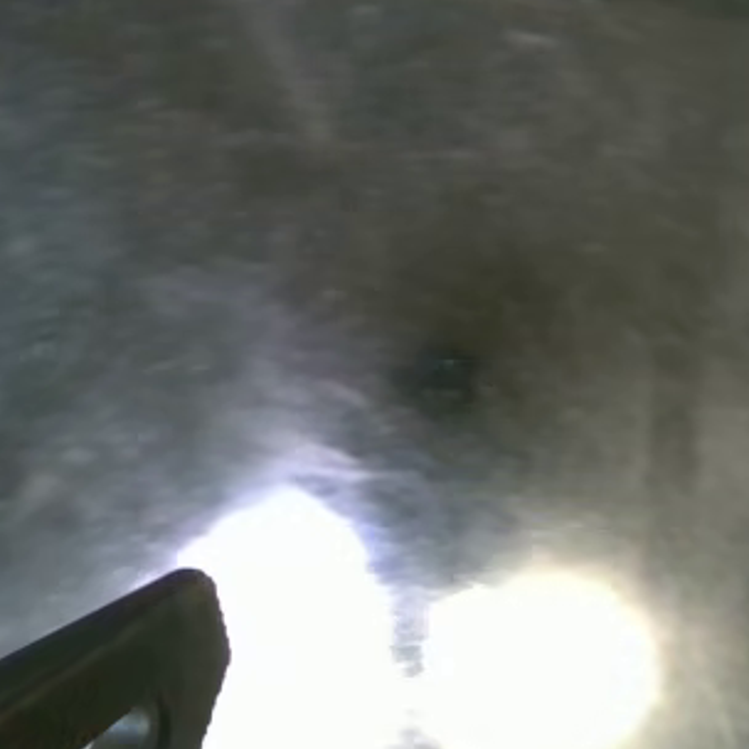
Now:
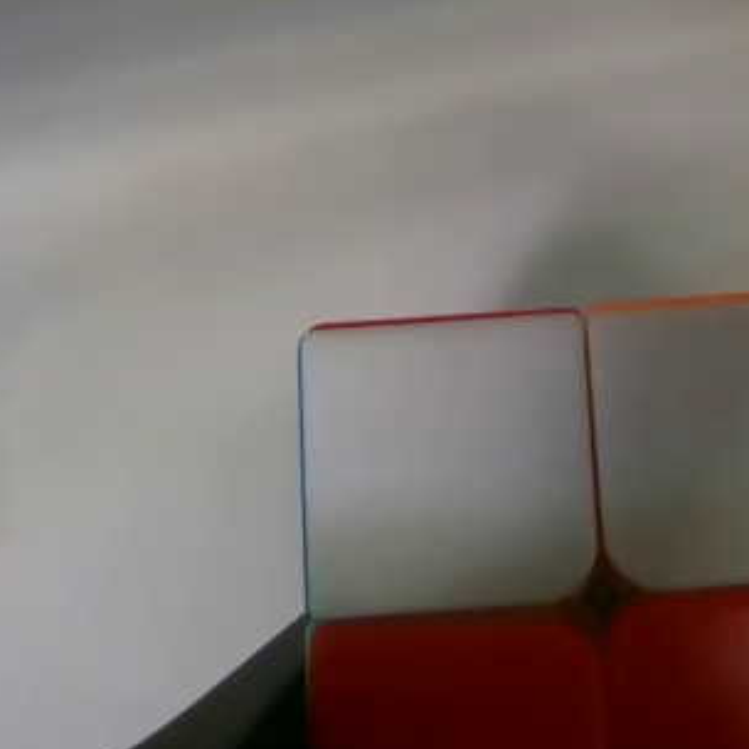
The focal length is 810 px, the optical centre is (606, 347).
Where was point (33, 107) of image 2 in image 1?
out of view
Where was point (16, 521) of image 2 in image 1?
out of view
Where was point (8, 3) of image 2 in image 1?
out of view
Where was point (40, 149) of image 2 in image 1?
out of view
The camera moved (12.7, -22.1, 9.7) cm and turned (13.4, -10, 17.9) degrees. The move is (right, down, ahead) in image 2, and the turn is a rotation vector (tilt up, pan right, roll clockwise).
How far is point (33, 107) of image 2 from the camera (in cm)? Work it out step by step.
In image 1: out of view, so can't triangulate
Estimated depth ≈ 18.1 cm
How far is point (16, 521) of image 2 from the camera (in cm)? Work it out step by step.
In image 1: out of view, so can't triangulate
Estimated depth ≈ 15.5 cm
